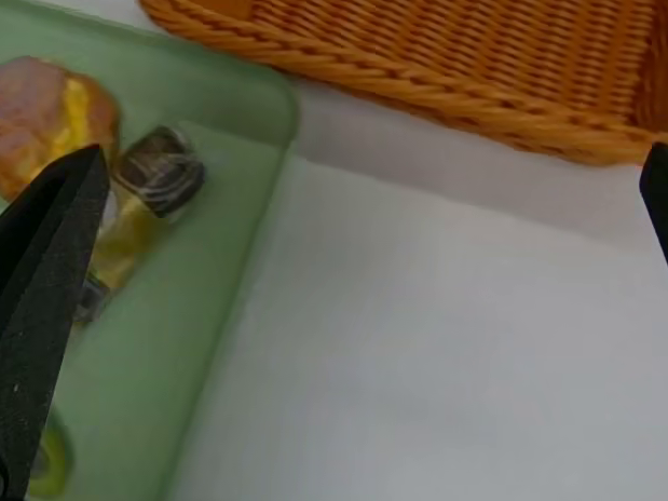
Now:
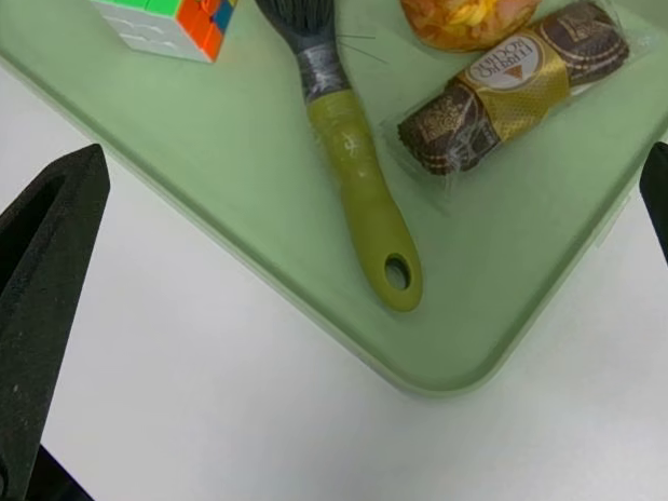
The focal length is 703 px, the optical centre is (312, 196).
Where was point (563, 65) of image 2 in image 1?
[140, 202]
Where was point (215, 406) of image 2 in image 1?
out of view
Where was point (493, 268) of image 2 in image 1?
[138, 415]
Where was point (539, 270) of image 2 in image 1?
[182, 402]
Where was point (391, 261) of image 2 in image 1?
hidden
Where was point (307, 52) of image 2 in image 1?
out of view
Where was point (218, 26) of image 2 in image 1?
out of view
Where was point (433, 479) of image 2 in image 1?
out of view
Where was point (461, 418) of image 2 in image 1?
out of view
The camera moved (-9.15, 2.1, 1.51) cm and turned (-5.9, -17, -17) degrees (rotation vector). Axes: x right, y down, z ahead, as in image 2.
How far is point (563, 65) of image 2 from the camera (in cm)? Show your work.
Match in image 1: (140, 202)
Lens distortion: small
Without the rotation = (140, 202) rotated by (5.9, 17, 17) degrees = (365, 112)
Disparity in x = 365 − 563 = -198 px
Pixels from centre = 365 − 312 = 53 px
Depth = (focal length × move right − pixels from centre × move ahead) ÷ disparity = (703 × (-9.15) − 53 × 1.51) ÷ (-198) = (-6432.45 − 80.03) ÷ (-198) = -6512.48 ÷ (-198) = 32.9 cm
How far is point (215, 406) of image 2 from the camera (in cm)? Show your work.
Match in image 1: out of view, so can't triangulate
Estimated depth ≈ 35.2 cm
